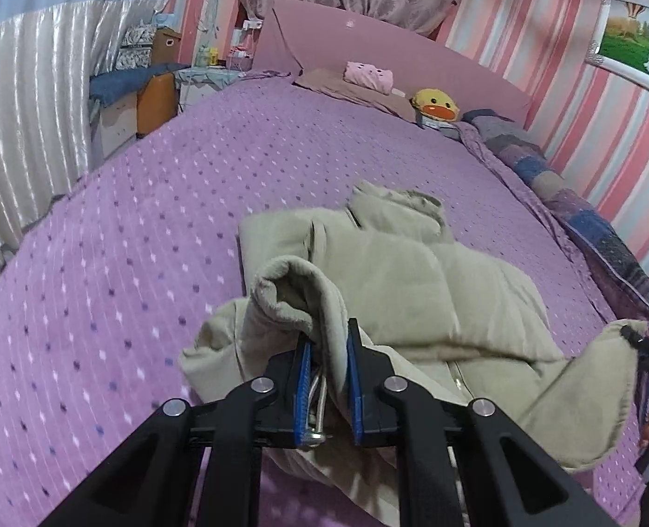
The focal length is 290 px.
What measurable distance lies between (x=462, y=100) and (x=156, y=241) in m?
1.974

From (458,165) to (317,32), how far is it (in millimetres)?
1234

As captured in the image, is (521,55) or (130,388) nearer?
(130,388)

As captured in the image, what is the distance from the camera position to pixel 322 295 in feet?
0.320

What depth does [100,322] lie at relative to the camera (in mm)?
254

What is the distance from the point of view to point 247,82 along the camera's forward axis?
1.158m

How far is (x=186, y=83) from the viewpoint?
55.06 inches

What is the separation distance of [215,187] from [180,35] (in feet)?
6.256

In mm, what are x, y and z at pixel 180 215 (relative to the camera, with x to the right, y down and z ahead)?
(-231, -77, 415)

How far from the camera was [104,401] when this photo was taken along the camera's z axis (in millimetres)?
200

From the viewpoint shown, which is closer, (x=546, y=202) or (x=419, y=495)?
(x=419, y=495)

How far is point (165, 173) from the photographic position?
0.486m

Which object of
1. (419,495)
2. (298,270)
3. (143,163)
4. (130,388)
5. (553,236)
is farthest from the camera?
(553,236)

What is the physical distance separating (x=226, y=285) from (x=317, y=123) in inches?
29.49

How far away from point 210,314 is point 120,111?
1589mm

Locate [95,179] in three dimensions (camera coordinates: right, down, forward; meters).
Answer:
(-0.456, -0.166, 0.420)

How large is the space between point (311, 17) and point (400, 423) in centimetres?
200.2

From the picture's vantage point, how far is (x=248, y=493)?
41 mm

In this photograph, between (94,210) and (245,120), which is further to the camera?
(245,120)

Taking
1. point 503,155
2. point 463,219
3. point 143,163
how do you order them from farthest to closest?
point 503,155, point 463,219, point 143,163

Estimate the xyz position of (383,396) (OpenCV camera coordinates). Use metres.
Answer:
(0.016, 0.036, 0.072)

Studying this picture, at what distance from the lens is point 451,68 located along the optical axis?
4.751ft

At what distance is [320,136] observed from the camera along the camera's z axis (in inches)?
31.95
